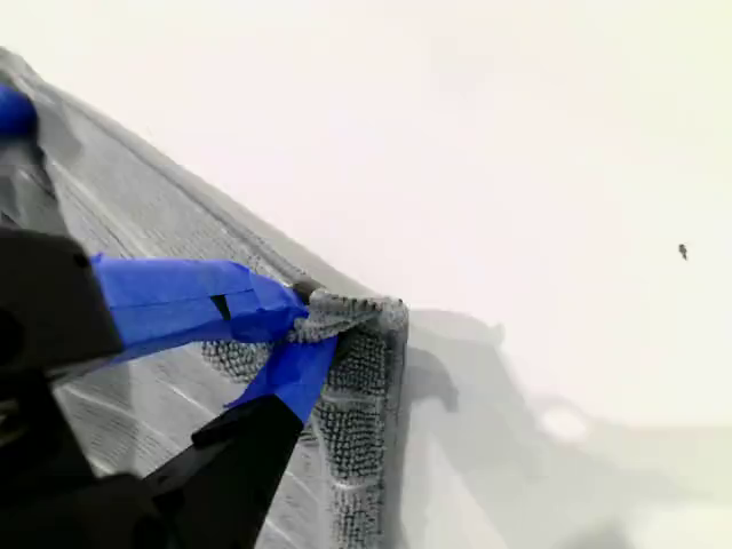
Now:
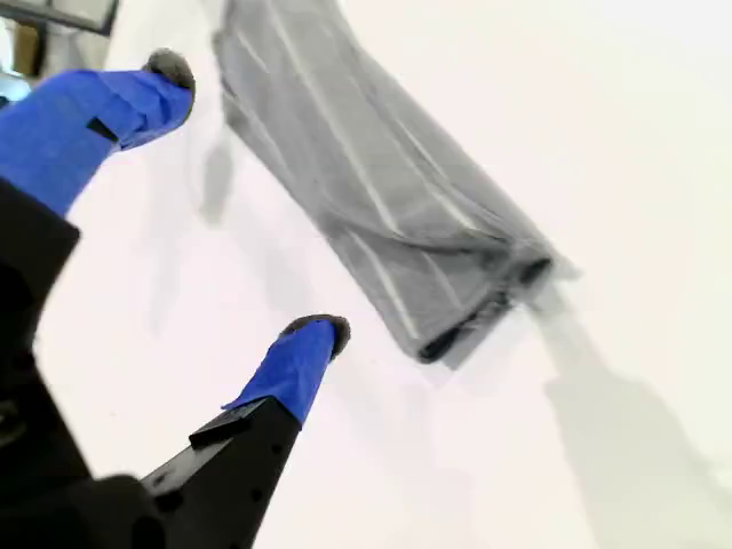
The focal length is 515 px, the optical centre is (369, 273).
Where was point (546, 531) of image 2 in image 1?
out of view
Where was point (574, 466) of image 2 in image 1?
out of view
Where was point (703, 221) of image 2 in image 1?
out of view
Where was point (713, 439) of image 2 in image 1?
out of view
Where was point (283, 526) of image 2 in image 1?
out of view
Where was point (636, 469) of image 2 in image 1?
out of view
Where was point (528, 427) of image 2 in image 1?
out of view
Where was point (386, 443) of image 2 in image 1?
out of view
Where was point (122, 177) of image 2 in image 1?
out of view
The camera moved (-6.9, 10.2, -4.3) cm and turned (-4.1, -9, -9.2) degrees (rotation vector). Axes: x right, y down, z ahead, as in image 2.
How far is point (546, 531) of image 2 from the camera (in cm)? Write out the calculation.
In image 1: out of view, so can't triangulate
Depth ≈ 23.1 cm
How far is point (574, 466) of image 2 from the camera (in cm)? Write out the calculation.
In image 1: out of view, so can't triangulate
Depth ≈ 22.4 cm
